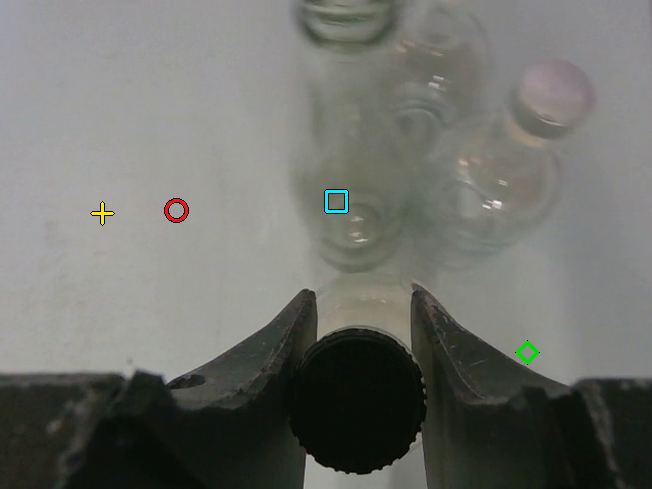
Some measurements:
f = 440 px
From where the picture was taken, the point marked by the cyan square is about 0.42 m away.
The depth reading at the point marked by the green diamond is 0.38 m.
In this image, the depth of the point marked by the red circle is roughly 0.44 m.
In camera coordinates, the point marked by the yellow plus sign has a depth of 0.44 m.
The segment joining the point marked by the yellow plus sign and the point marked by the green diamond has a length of 0.42 m.
